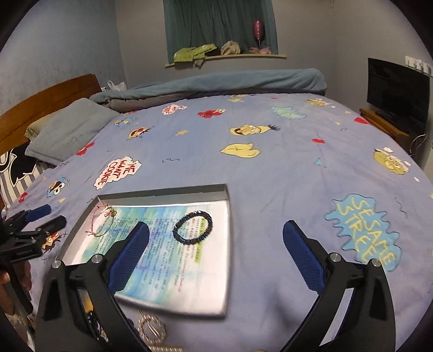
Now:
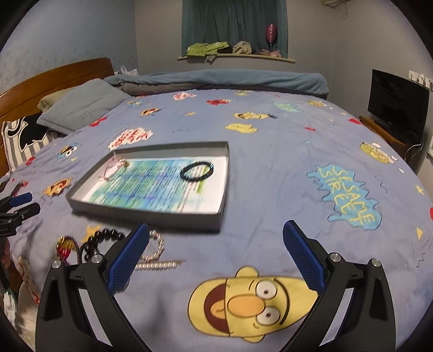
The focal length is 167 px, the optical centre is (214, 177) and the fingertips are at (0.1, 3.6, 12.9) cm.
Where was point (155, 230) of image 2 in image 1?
[154, 315]
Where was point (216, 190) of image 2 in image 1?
[219, 259]
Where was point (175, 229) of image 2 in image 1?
[177, 315]
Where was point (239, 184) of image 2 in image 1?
[245, 242]
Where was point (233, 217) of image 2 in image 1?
[242, 295]
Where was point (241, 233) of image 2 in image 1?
[252, 316]
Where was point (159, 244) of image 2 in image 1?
[161, 329]
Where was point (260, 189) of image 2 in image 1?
[271, 249]
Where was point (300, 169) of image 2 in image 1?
[316, 208]
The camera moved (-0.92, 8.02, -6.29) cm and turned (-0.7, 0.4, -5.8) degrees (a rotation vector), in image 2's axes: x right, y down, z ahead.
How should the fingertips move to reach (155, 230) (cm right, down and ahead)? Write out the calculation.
In image 1: (154, 315)
Lens distortion: too large to triangulate
Estimated depth ≈ 20.1 cm
Right of the camera ≈ -7.7 cm
Down from the camera ≈ 6.8 cm
From the fingertips = (right, down, depth) - fingertips = (-7.7, 6.8, 20.1) - (0.1, 3.6, 12.9) = (-7.8, 3.2, 7.2) cm
Between the fingers? no
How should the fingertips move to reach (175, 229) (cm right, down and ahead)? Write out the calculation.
In image 1: (177, 315)
Lens distortion: too large to triangulate
Estimated depth ≈ 20.2 cm
Right of the camera ≈ -4.9 cm
Down from the camera ≈ 6.6 cm
From the fingertips = (right, down, depth) - fingertips = (-4.9, 6.6, 20.2) - (0.1, 3.6, 12.9) = (-5.0, 3.0, 7.3) cm
Between the fingers? no
